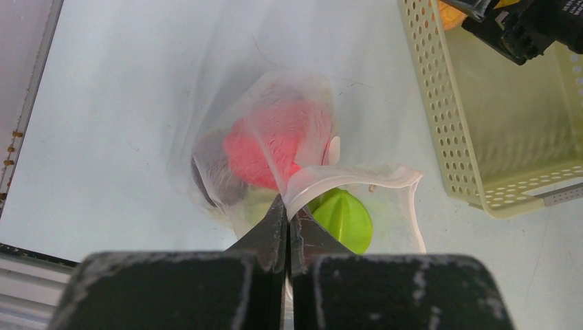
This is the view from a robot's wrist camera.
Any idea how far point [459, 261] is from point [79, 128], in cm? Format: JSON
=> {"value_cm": 43.1}
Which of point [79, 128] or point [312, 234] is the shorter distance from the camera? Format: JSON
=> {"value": "point [312, 234]"}
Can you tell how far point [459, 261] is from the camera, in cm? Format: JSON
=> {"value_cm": 3.4}
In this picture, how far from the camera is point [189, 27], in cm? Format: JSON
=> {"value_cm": 36.3}
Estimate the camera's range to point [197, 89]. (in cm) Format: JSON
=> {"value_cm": 36.4}
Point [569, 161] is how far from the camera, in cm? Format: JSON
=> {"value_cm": 38.9}
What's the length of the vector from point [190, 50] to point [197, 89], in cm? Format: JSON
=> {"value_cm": 4.8}
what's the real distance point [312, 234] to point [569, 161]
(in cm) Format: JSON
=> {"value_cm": 46.6}
